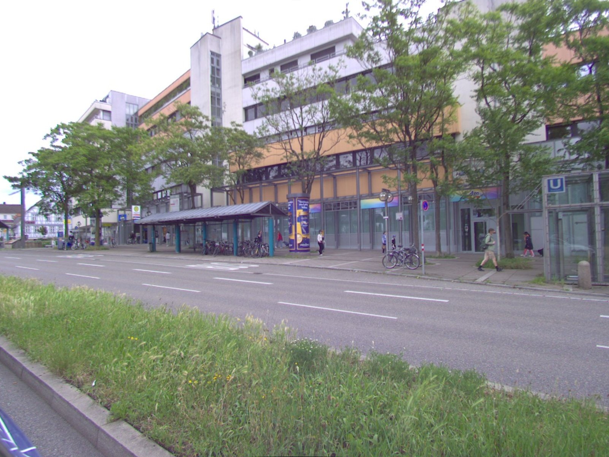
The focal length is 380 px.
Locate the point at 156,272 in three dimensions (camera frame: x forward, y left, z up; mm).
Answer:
(17450, 6854, -1986)

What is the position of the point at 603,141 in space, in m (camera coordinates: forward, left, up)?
(13.48, -10.48, 2.96)

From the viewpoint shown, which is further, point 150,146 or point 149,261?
point 150,146

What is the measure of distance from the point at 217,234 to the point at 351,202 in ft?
41.6

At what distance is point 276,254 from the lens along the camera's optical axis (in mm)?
28601

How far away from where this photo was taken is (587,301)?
392 inches

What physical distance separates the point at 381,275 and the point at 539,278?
18.9 ft

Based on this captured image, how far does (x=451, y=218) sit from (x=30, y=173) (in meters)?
37.7

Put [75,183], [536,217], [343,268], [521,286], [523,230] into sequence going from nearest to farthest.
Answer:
[521,286] → [343,268] → [536,217] → [523,230] → [75,183]

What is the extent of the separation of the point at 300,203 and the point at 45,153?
3184 centimetres

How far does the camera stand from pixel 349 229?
3292 centimetres

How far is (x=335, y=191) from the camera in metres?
33.5

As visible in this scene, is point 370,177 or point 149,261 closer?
point 149,261

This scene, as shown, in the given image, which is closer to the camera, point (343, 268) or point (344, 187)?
point (343, 268)

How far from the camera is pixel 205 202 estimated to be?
145 ft

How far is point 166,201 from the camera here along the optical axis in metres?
47.0

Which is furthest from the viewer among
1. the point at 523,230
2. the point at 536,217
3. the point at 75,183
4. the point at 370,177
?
the point at 75,183

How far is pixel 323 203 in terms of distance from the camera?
3159 cm

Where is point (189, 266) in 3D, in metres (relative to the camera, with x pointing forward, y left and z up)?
(22.41, 6.83, -2.15)

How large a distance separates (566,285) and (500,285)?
1822 millimetres

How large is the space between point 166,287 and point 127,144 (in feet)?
108

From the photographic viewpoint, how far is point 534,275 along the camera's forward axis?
1500cm

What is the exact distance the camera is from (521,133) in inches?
633
